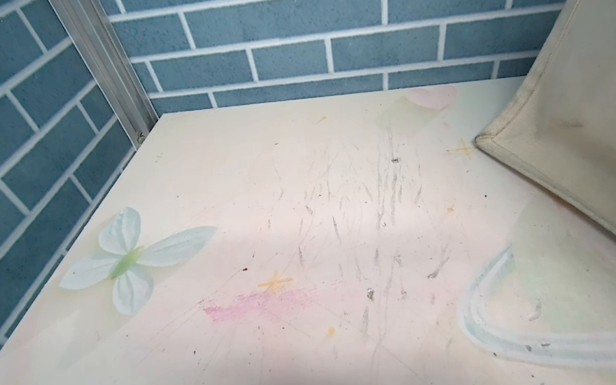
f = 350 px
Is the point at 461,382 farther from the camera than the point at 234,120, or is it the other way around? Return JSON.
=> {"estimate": "point at 234,120"}
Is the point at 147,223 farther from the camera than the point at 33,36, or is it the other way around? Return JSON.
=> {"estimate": "point at 33,36"}
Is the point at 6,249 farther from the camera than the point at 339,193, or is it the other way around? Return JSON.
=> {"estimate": "point at 6,249"}
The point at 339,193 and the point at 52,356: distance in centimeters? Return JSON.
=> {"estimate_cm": 22.0}
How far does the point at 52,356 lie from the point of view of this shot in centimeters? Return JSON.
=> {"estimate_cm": 22.6}
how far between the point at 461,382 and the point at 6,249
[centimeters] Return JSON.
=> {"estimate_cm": 38.7}
